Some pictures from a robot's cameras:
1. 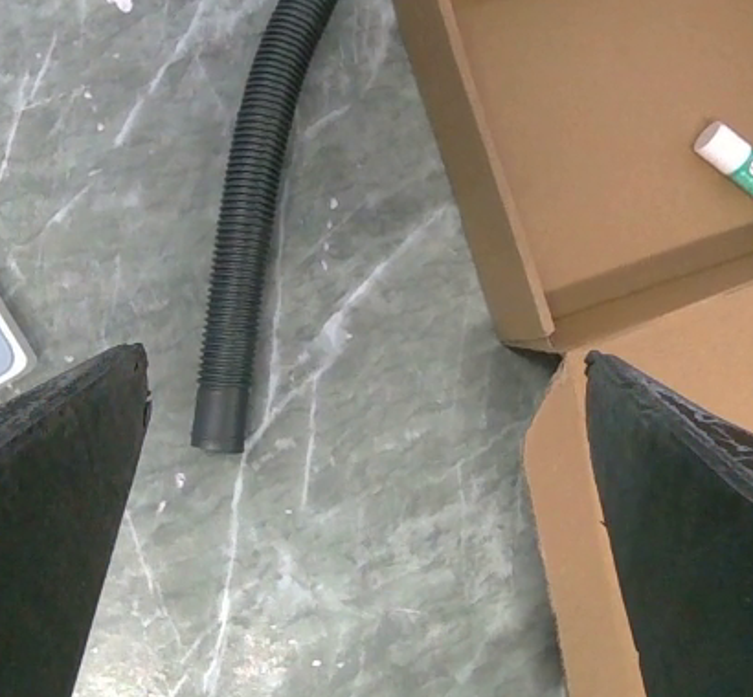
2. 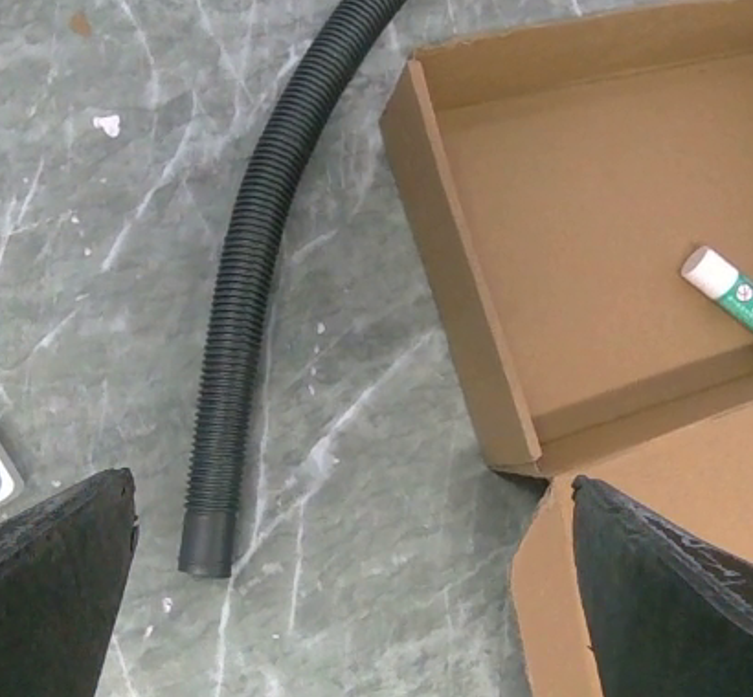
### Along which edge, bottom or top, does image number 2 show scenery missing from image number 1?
top

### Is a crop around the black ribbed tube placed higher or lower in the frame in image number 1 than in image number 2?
higher

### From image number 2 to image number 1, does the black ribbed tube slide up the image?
yes

